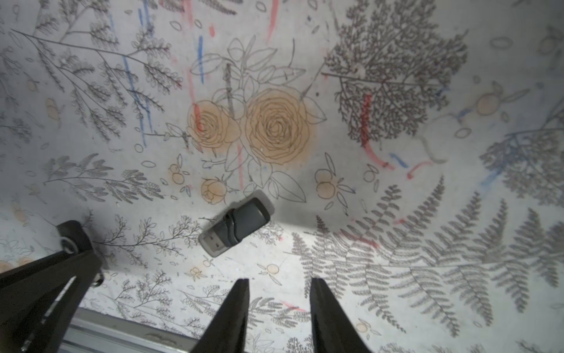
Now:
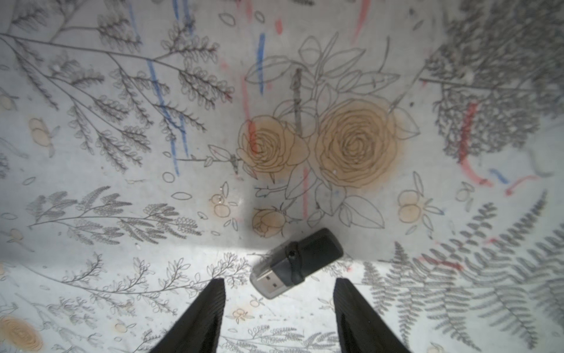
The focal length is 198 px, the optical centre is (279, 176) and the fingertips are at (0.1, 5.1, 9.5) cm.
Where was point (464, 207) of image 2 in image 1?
[372, 187]
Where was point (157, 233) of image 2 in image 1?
[132, 194]
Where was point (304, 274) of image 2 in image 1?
[239, 237]
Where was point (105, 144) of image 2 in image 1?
[94, 119]
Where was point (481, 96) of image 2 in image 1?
[374, 89]
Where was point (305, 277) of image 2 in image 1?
[240, 240]
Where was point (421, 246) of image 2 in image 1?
[339, 222]
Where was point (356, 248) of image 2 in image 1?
[284, 219]
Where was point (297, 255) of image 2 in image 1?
[231, 218]
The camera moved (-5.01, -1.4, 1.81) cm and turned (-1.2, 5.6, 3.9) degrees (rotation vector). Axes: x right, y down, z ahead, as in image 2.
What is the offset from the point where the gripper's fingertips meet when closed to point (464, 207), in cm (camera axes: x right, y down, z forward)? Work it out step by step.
Same point in image 1: (372, 187)
Lens distortion: small
With the camera's turn undone = (372, 187) rotated by (1.2, -5.6, -3.9) degrees = (350, 177)
Parallax in x = 350 - 464 = -114 px
Pixels from centre = 350 - 279 = 71 px
Depth = (focal length × move right - pixels from centre × move ahead) / parallax = (198 × (-5.01) - 71 × 1.81) / (-114) = (-991.98 - 128.51) / (-114) = -1120.49 / (-114) = 9.8 cm
Right of the camera = (x - centre x) × depth / focal length = (464 - 279) × 9.8 / 198 = 9.2 cm
Down from the camera = (y - centre y) × depth / focal length = (207 - 176) × 9.8 / 198 = 1.5 cm
Offset = (right, down, depth) - fingertips = (9.2, 1.5, 9.8) - (0.1, 5.1, 9.5) = (9.1, -3.6, 0.3) cm
Between the fingers? no
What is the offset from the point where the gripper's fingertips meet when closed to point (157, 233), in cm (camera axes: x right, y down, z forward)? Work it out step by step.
Same point in image 1: (132, 194)
Lens distortion: small
With the camera's turn undone = (132, 194) rotated by (1.2, -5.6, -3.9) degrees = (102, 203)
Parallax in x = 102 - 157 = -55 px
Pixels from centre = 102 - 279 = -177 px
Depth = (focal length × move right - pixels from centre × move ahead) / parallax = (198 × (-5.01) - (-177) × 1.81) / (-55) = (-991.98 - (-320.37)) / (-55) = -671.61 / (-55) = 12.2 cm
Right of the camera ≈ -7.5 cm
Down from the camera ≈ 3.3 cm
Offset = (right, down, depth) - fingertips = (-7.5, 3.3, 12.2) - (0.1, 5.1, 9.5) = (-7.6, -1.8, 2.7) cm
Between the fingers? no
